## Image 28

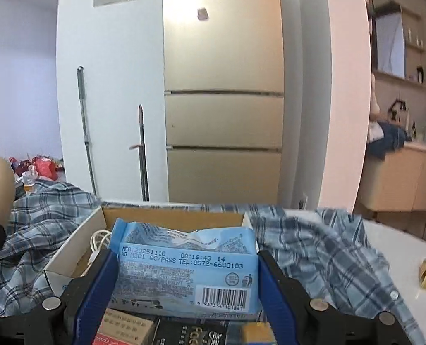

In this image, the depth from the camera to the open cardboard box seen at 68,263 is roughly 0.266 meters.
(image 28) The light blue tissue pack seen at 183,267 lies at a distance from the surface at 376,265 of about 0.307 meters.
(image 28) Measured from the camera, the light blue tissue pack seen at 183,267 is 0.102 meters away.
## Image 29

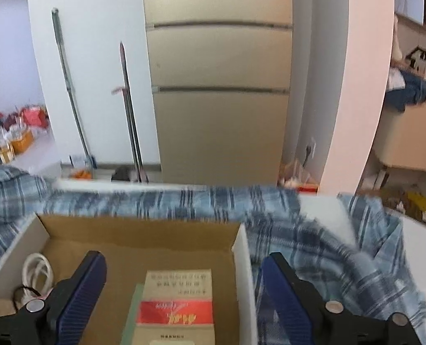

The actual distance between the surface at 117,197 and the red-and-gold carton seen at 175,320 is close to 0.224 meters.
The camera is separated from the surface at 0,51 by 1.905 meters.
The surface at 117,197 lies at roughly 0.339 meters from the camera.
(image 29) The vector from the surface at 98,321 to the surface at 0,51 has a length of 3.277 meters.
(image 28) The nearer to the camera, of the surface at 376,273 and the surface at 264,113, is the surface at 376,273.
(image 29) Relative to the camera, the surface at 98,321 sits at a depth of 0.185 meters.
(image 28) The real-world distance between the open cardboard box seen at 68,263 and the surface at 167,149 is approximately 0.892 meters.
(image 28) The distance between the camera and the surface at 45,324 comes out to 0.054 meters.
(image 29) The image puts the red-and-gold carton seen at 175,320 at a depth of 0.155 meters.
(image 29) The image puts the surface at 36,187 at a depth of 0.339 meters.
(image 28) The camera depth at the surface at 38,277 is 0.250 meters.
